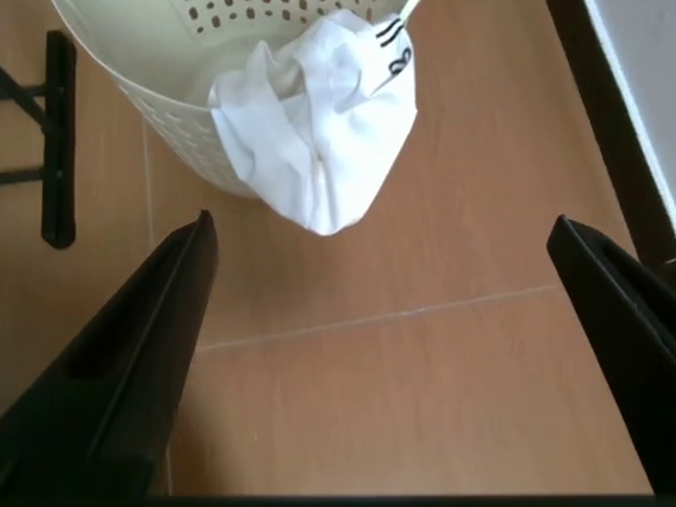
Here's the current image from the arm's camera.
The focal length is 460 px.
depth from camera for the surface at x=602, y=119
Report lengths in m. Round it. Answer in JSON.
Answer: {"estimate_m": 0.85}
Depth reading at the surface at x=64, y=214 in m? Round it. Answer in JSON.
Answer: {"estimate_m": 0.75}
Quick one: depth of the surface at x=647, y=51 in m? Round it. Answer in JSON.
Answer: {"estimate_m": 0.74}
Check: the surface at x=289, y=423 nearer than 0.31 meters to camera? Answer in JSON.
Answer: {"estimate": false}
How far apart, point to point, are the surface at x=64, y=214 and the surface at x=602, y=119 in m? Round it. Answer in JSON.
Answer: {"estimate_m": 0.99}
